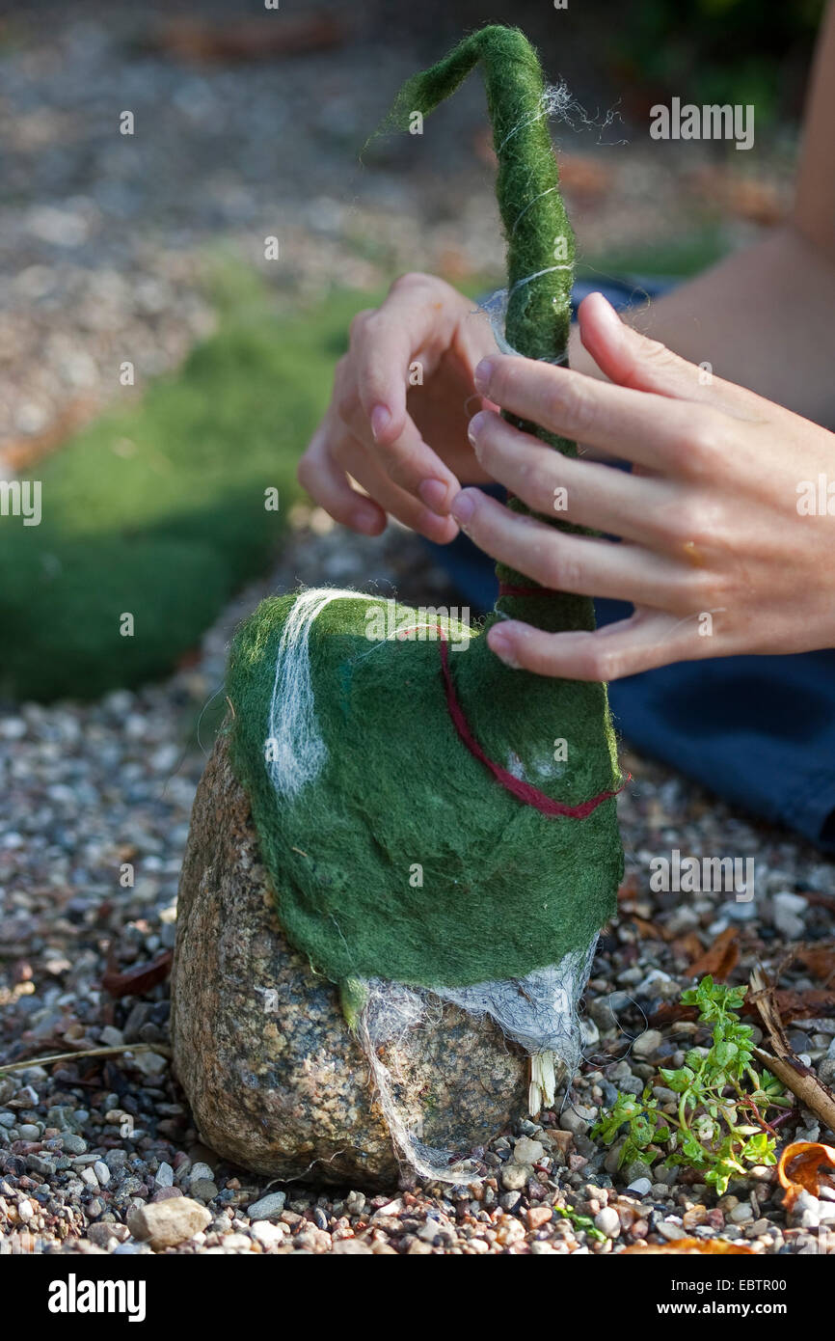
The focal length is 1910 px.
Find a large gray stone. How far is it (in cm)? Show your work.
Location: (301, 1032)
Edges: (179, 888), (457, 1149)
Size in the image = √((457 − 179)² + (1149 − 888)²) = 381 px
Real size ≈ 13.3 cm
Depth = focal length × real size ÷ size in the image = 1910 × 13.3 ÷ 381 = 66.7 cm
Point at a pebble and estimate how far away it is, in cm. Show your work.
Location: (168, 1221)
Edges: (127, 1227), (210, 1216)
Size in the image = √((210 − 127)² + (1227 − 1216)²) = 84 px
Real size ≈ 2.8 cm
Depth = focal length × real size ÷ size in the image = 1910 × 2.8 ÷ 84 = 63.7 cm
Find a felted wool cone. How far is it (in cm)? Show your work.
Location: (444, 734)
Edges: (412, 1161), (492, 26)
Size in the image = √((492 − 412)² + (1161 − 26)²) = 1138 px
Real size ≈ 39.0 cm
Depth = focal length × real size ÷ size in the image = 1910 × 39.0 ÷ 1138 = 65.5 cm
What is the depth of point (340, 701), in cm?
66.3
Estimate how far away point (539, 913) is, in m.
0.663
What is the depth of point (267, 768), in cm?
66.2
